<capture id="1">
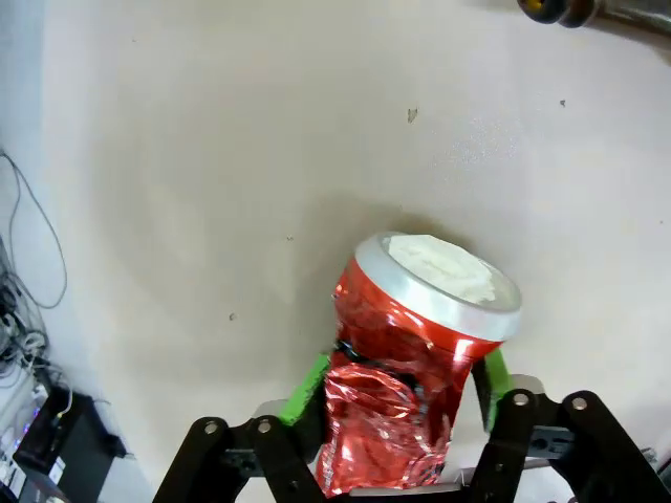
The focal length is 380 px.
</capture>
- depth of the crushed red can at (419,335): 10 cm
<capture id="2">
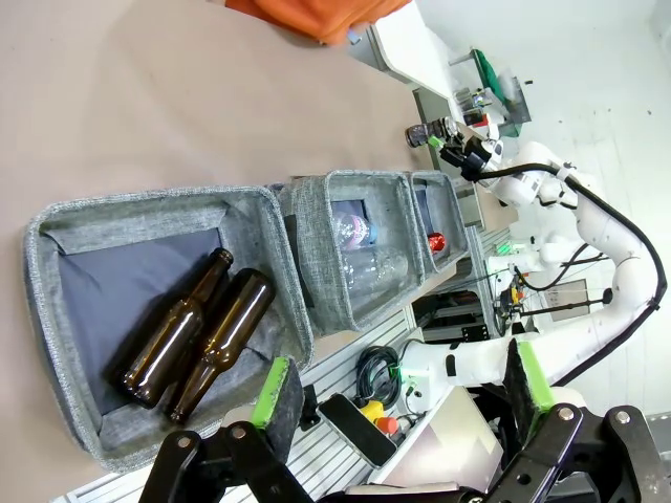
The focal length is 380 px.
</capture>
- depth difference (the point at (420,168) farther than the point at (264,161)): 49 cm
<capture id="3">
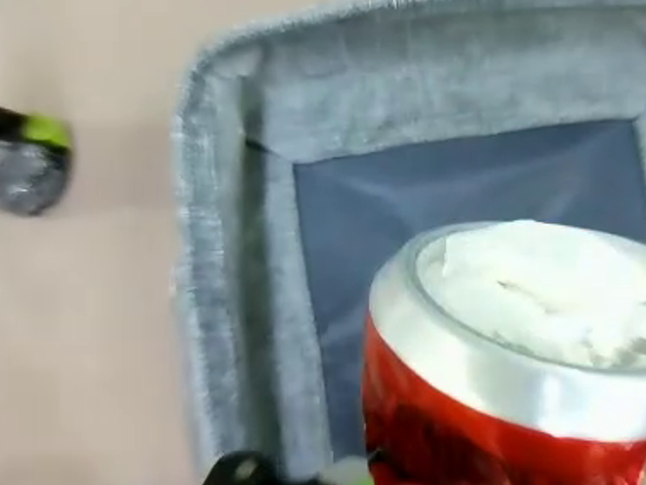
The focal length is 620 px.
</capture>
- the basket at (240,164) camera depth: 25 cm
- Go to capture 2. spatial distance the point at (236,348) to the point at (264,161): 28 cm
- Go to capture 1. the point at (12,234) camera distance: 109 cm
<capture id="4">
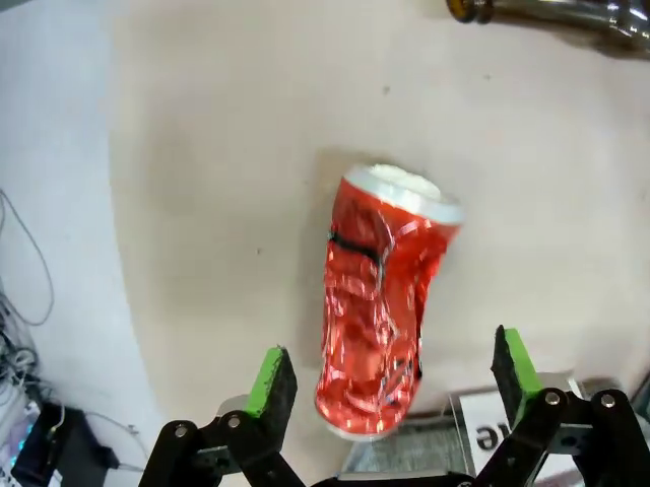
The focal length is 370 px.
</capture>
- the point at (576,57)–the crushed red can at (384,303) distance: 17 cm
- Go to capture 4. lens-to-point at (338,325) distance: 16 cm
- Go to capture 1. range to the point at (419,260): 11 cm
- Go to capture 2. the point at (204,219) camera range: 44 cm
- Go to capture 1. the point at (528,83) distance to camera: 10 cm
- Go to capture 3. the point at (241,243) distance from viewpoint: 25 cm
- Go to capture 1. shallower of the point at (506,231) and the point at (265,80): the point at (265,80)
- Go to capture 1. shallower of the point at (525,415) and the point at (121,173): the point at (525,415)
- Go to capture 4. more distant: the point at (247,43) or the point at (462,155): the point at (462,155)
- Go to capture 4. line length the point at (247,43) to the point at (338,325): 13 cm
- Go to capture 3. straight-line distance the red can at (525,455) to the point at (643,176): 21 cm
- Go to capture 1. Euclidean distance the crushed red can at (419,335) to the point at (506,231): 5 cm
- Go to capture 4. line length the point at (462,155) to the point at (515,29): 7 cm
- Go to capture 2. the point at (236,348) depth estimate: 40 cm
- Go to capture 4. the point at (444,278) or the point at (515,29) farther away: the point at (444,278)
